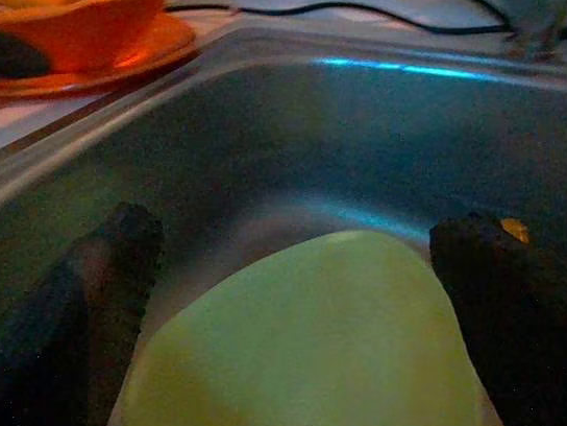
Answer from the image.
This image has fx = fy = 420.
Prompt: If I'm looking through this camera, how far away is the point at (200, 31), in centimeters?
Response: 41.2

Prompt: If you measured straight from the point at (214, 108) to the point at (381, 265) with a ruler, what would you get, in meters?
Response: 0.184

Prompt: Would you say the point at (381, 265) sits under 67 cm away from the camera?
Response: Yes.

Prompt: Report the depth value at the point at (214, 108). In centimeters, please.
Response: 34.4

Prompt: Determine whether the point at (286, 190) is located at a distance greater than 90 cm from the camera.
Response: No.

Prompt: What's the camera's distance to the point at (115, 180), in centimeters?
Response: 27.5

